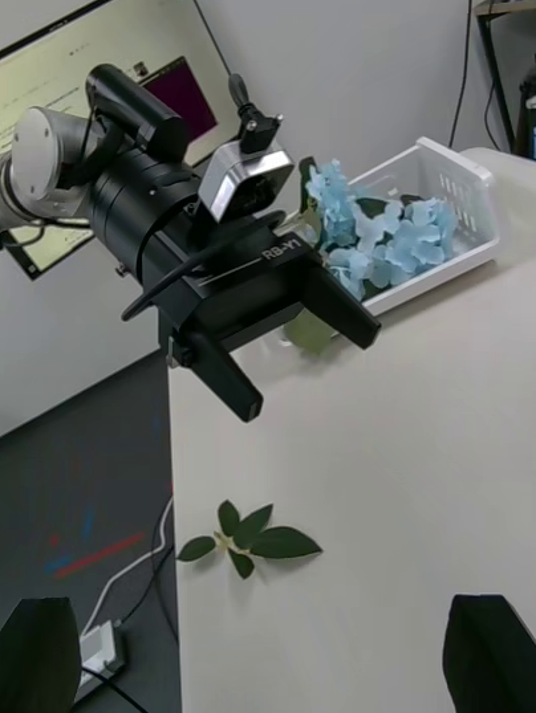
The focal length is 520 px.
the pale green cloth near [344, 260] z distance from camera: No pale green cloth in this image.
straight-line distance pixel [162, 92] to pixel [49, 513]: 5.7 ft.
closer: pixel [374, 448] or pixel [63, 431]: Pixel [374, 448].
the blue flowers near [377, 235] distance from lens: 2.4 ft.
